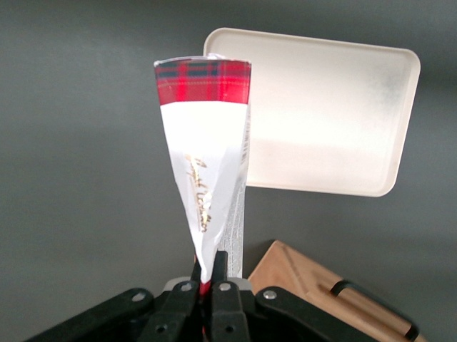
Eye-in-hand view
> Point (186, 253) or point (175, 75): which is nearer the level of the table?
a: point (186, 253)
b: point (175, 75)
a
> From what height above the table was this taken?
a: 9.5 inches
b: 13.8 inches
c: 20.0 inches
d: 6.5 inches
c
